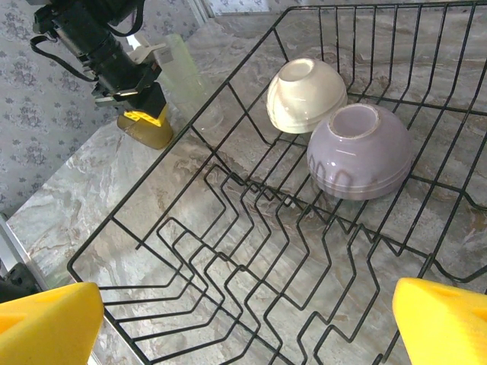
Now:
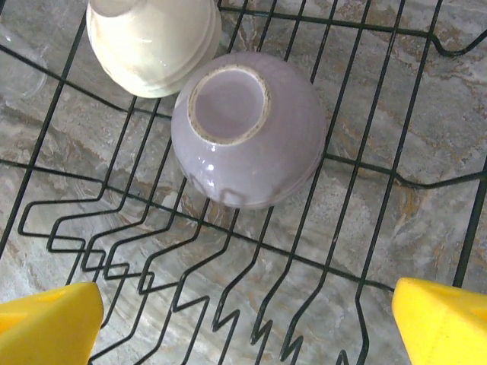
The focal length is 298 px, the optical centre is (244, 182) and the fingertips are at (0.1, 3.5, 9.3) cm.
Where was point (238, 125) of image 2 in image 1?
[358, 130]
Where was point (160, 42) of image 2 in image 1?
[311, 99]
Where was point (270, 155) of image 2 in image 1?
[375, 150]
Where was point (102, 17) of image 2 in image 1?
[283, 81]
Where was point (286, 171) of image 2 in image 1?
[383, 166]
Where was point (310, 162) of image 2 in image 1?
[400, 167]
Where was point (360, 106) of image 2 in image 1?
[440, 156]
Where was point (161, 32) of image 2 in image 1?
[313, 94]
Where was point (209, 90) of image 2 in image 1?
[343, 114]
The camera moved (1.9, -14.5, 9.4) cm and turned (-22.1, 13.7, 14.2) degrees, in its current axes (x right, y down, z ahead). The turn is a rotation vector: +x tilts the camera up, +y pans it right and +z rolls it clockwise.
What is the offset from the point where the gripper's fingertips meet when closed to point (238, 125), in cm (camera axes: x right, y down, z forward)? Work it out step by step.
In image 1: (358, 130)
Lens distortion: small
With the camera's turn undone = (358, 130) rotated by (22.1, -13.7, -14.2) degrees = (261, -18)
Shift in y = -18 - 125 = -143 px
Pixels from centre = -18 - 182 = -200 px
Depth = (focal length * move down - pixels from centre * move ahead) / shift = (298 * (-14.5) - (-200) * 9.4) / (-143) = (-4321 - (-1880)) / (-143) = -2441 / (-143) = 17.1 cm
Right of the camera = (x - centre x) * depth / focal length = (238 - 244) * 17.1 / 298 = -0.3 cm
Down from the camera = (y - centre y) * depth / focal length = (125 - 182) * 17.1 / 298 = -3.3 cm
Offset = (right, down, depth) - fingertips = (-0.3, -3.3, 17.1) - (0.1, 3.5, 9.3) = (-0.4, -6.8, 7.8) cm
Between the fingers? no
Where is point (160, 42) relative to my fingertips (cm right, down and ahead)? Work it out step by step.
In image 1: (311, 99)
Lens distortion: small
With the camera's turn undone = (311, 99) rotated by (22.1, -13.7, -14.2) degrees = (202, -53)
Shift in y = -53 - 42 = -95 px
Pixels from centre = -53 - 182 = -235 px
Depth = (focal length * move down - pixels from centre * move ahead) / shift = (298 * (-14.5) - (-235) * 9.4) / (-95) = (-4321 - (-2209)) / (-95) = -2112 / (-95) = 22.2 cm
Right of the camera ≈ -6.3 cm
Down from the camera ≈ -10.6 cm
Offset = (right, down, depth) - fingertips = (-6.3, -10.6, 22.2) - (0.1, 3.5, 9.3) = (-6.4, -14.1, 12.9) cm
Between the fingers? no
